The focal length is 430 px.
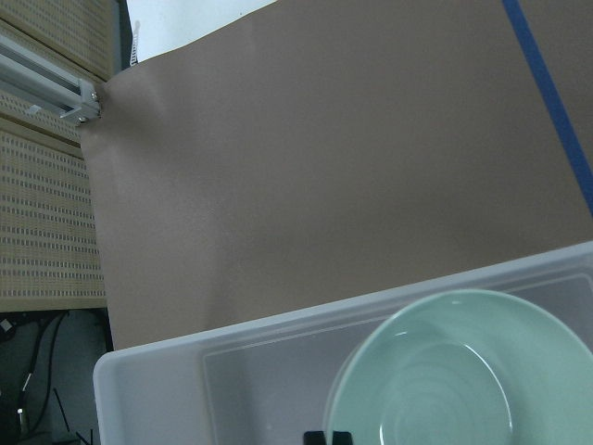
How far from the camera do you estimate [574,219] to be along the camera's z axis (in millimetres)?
285

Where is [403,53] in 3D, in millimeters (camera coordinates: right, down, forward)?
(84, -135, 340)

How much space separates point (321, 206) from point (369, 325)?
99 mm

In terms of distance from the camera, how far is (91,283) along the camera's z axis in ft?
3.782

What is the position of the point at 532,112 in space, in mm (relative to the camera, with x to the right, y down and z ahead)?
(166, -79, 303)

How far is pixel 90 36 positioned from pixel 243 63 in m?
1.394

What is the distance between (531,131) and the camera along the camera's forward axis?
30.1cm

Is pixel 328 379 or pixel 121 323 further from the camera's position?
pixel 121 323

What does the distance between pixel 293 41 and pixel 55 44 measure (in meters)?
1.290

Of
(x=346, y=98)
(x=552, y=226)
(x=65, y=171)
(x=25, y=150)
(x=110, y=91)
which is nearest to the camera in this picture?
(x=552, y=226)

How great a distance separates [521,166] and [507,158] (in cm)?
1.0

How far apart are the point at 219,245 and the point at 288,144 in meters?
0.105

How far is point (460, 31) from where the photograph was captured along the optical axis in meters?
0.327

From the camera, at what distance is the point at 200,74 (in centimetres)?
40.1

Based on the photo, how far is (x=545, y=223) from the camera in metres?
0.290

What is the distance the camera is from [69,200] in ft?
3.669

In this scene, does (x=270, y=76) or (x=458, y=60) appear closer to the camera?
(x=458, y=60)

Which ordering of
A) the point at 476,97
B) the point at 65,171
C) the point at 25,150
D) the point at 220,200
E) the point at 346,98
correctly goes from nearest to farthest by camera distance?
1. the point at 476,97
2. the point at 346,98
3. the point at 220,200
4. the point at 25,150
5. the point at 65,171

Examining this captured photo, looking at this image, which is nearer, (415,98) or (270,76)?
(415,98)

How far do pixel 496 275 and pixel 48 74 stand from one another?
0.403 meters

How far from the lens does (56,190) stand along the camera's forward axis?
3.555 ft

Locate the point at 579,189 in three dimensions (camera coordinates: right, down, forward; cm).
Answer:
(18.8, -2.4, 28.6)

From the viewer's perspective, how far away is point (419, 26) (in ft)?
1.110
